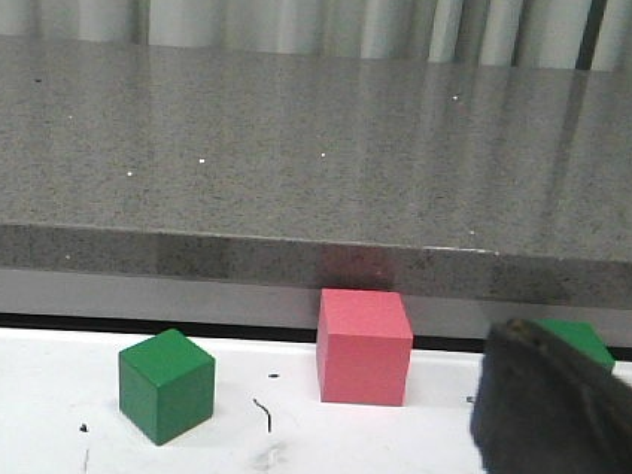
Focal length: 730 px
Which thirds line would the green cube located at x=166, y=373 have to cross the centre of the frame to reach: left or right?
Answer: right
Is the list [the green cube located at x=166, y=373, the pink block located at x=365, y=336] already sorted by image x from smallest to largest, with x growing rightward?
Answer: yes
